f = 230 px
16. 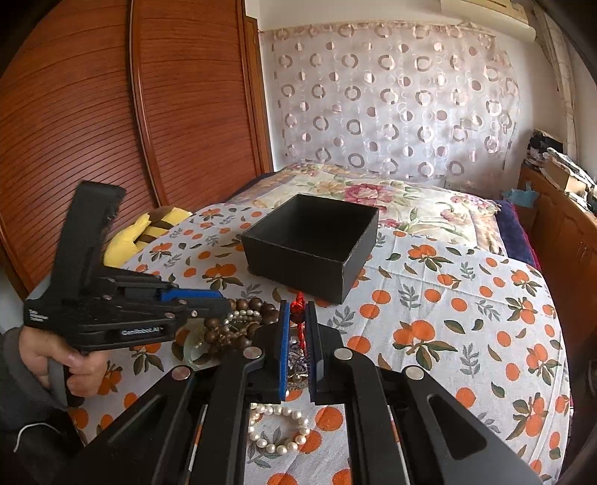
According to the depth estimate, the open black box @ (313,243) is 32.1 cm from the camera.
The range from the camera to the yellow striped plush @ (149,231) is 56.9 cm.
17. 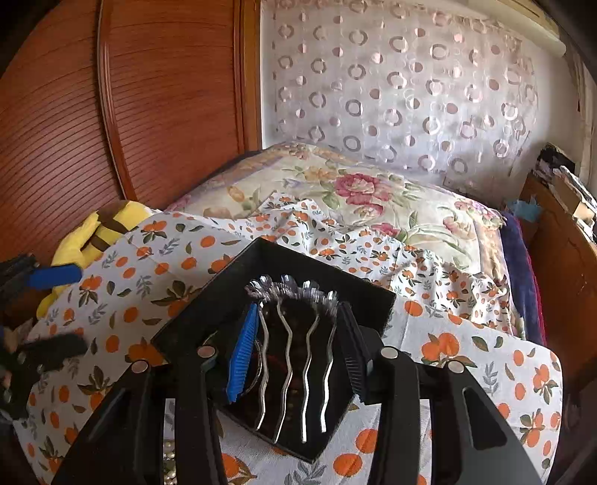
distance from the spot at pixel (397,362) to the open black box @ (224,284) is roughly 14.5 cm
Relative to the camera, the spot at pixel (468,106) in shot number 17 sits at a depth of 110.3 cm.
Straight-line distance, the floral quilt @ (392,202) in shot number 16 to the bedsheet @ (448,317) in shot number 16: 94.4 cm.
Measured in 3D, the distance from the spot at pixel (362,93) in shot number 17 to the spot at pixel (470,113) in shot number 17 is 89.3 cm.
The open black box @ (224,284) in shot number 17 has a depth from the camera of 17.8 cm.
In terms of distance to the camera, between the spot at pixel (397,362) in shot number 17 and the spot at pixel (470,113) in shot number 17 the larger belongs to the spot at pixel (470,113) in shot number 17.
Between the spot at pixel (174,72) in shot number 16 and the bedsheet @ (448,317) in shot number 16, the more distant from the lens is the spot at pixel (174,72) in shot number 16.
